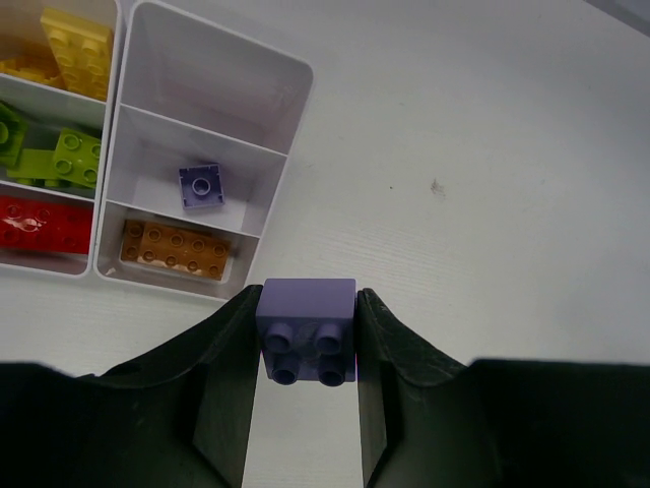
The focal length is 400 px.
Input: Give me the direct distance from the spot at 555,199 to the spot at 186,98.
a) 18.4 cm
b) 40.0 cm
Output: b
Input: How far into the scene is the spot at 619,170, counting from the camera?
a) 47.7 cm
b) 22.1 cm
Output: a
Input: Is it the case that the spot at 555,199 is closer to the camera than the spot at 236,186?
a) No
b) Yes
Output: a
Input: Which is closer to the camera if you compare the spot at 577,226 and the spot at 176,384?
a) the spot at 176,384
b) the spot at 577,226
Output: a
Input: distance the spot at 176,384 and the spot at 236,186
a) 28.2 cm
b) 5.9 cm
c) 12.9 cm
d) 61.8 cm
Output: a
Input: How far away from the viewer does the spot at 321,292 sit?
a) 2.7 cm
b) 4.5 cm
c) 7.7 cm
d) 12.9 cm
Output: d
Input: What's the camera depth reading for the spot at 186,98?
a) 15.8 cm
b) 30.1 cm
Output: b
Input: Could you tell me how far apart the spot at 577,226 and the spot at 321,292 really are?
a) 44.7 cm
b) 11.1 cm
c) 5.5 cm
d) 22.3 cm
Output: a
